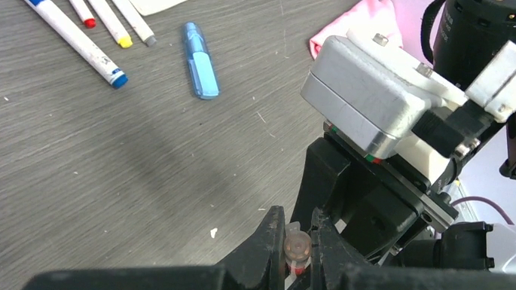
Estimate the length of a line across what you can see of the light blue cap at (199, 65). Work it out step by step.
True size ≈ 8.6 cm
Edge pixels: (189, 23), (208, 99)
Size in the image = √((208 − 189)² + (99 − 23)²) = 78 px
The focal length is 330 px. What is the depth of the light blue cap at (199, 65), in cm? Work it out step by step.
Distance from the camera = focal length × true size ÷ size in the image = 330 × 8.6 ÷ 78 = 36.4 cm
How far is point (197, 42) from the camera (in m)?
0.35
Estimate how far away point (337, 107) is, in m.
0.11
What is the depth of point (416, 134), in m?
0.10
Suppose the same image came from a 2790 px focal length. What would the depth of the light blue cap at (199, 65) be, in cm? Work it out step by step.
Distance from the camera = focal length × true size ÷ size in the image = 2790 × 8.6 ÷ 78 = 307.6 cm
